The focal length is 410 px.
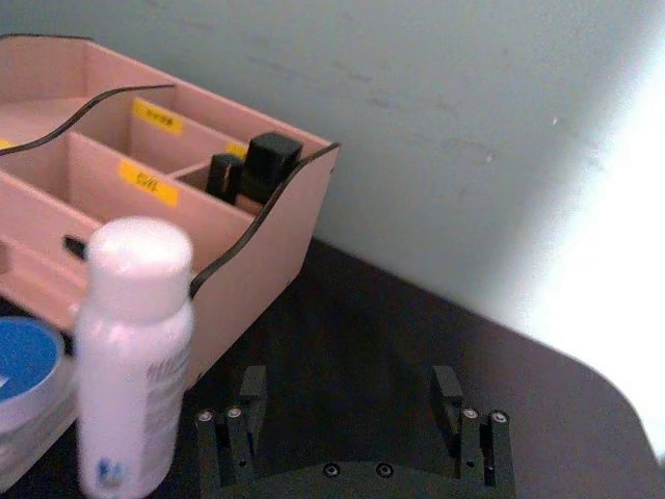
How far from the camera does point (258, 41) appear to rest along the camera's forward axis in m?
0.43

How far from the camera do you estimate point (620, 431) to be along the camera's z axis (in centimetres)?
35.9

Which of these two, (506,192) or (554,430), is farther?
(506,192)

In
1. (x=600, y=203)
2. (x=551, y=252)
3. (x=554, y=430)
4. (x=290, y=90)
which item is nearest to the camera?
(x=554, y=430)

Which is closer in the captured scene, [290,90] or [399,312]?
[399,312]

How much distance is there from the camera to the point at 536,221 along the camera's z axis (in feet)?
1.33

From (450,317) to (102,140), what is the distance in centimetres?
35.8

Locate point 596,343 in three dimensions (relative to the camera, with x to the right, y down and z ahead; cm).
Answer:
(28.4, 10.0, 43.1)

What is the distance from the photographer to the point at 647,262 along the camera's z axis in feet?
1.26

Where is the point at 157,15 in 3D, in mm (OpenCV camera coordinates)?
(-193, -263, 454)

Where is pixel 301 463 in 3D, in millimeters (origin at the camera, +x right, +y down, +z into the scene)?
(-17, 130, 247)

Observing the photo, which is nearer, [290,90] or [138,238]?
[138,238]

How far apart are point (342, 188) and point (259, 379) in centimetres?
33.5

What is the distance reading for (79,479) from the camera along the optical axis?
0.21 meters

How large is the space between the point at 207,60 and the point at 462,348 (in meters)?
0.41

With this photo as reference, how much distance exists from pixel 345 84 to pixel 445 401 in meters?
0.35

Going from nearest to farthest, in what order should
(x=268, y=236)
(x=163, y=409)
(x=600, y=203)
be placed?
(x=163, y=409), (x=268, y=236), (x=600, y=203)

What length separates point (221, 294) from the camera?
246 mm

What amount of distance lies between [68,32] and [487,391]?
2.048ft

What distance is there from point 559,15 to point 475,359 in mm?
303

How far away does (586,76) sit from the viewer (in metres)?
0.34

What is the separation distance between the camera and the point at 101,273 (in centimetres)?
13.7

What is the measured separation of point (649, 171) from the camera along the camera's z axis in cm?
35.5
